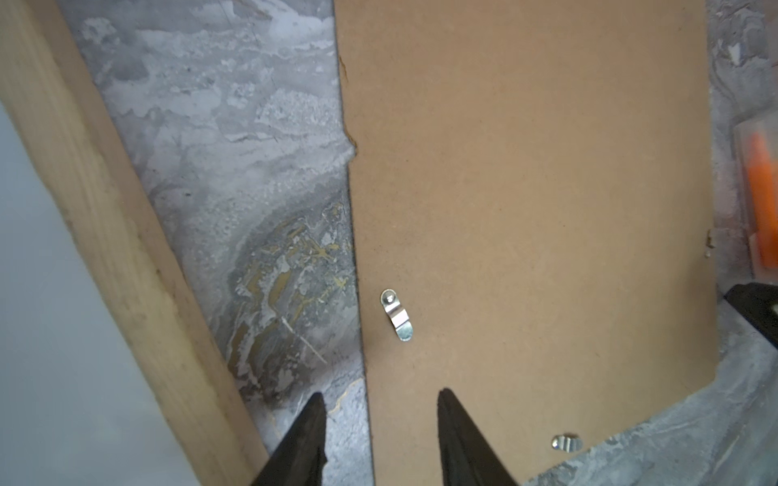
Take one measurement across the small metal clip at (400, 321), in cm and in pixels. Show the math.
Actual size ≈ 2.5 cm
Opposite edges: (384, 290), (410, 338)
Apparent size = √((410 − 384)² + (338 − 290)²) = 55 px
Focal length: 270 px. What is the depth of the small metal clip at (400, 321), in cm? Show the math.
Distance = focal length × actual size ÷ apparent size = 270 × 2.5 ÷ 55 = 12.3 cm
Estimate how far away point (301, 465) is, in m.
0.07
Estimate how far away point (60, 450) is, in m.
0.09
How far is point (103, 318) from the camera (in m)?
0.09
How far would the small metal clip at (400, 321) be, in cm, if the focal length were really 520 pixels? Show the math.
Distance = focal length × actual size ÷ apparent size = 520 × 2.5 ÷ 55 = 23.6 cm
